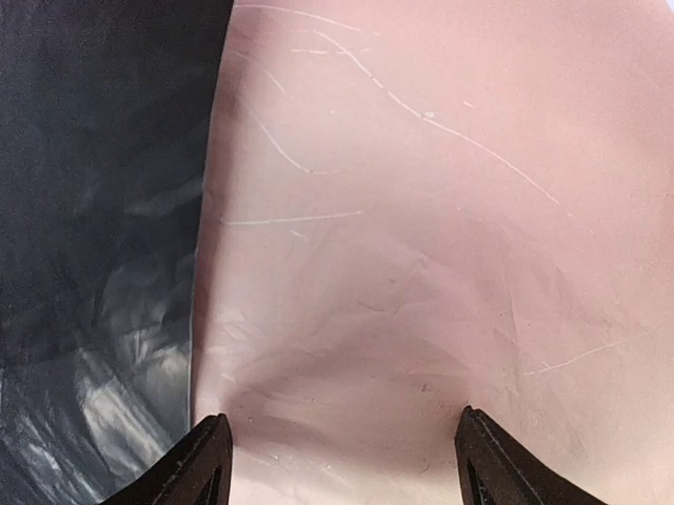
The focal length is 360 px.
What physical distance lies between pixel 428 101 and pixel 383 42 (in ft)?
0.08

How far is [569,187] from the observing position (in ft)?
0.30

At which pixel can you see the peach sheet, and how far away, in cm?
(442, 210), 9.4 cm

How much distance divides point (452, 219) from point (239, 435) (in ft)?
0.29

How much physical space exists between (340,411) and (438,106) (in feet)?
0.30

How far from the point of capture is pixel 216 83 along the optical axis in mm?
97

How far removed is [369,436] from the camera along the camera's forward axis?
0.309 ft

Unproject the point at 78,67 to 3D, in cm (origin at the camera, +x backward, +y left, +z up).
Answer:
(-10.0, 10.0, 7.0)

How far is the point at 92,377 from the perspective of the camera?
0.329 feet

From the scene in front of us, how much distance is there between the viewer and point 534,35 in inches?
3.63

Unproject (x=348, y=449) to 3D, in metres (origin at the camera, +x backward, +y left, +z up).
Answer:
(-0.095, -0.003, -0.059)

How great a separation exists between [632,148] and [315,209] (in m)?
0.11

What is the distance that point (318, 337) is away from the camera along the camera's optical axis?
0.314 feet

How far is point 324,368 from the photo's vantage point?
0.314ft

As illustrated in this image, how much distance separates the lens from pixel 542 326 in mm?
92
